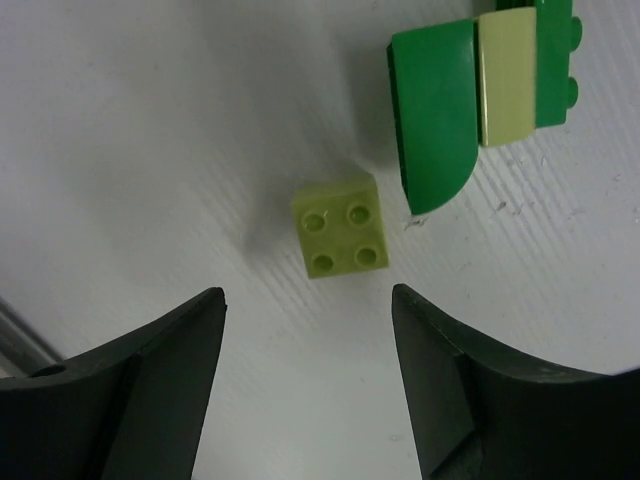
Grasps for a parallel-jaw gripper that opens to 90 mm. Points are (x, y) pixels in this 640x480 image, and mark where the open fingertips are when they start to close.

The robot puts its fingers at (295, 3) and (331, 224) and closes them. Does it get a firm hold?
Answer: No

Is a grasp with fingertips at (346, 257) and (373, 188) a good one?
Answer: No

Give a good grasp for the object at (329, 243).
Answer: [[277, 232], [410, 205]]

